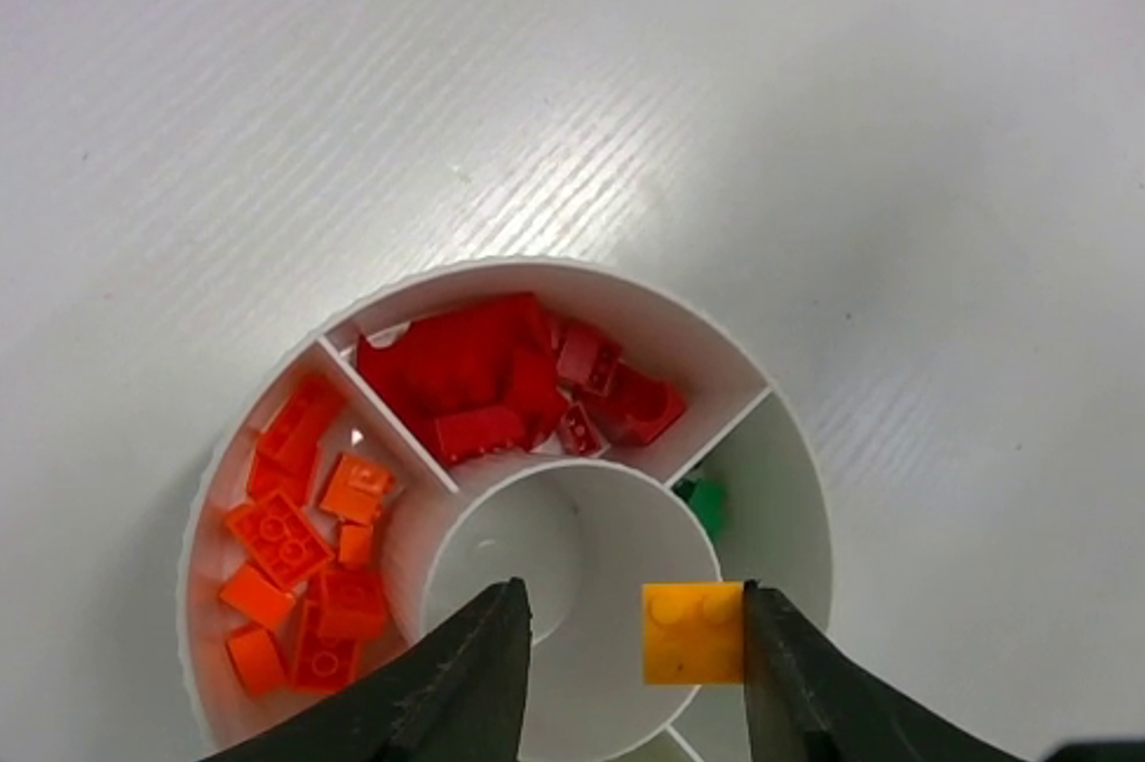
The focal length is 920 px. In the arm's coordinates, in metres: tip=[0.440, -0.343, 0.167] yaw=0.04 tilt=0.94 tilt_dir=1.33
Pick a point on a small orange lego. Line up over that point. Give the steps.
Small orange lego: at (693, 622)
Where the gripper would land: (631, 603)
Gap right in the image: about 0.008 m
Gap up in the image: about -0.003 m
Image right, in the arm's axes = (cos(yaw), sin(yaw)) = (cos(0.04), sin(0.04)) = (0.999, 0.040)
Image up, in the arm's axes = (-sin(yaw), cos(yaw)) = (-0.040, 0.999)
Move = gap right * image right + gap up * image up = 0.008 * (0.999, 0.040) + (-0.003) * (-0.040, 0.999) = (0.008, -0.003) m
Goal = tip + move = (0.440, -0.343) + (0.008, -0.003) = (0.448, -0.346) m
Distance to move = sqrt(0.008^2 + (-0.003)^2) = 0.009 m
Lined up to begin with (within 0.02 m)? 0.009 < 0.02, so yes
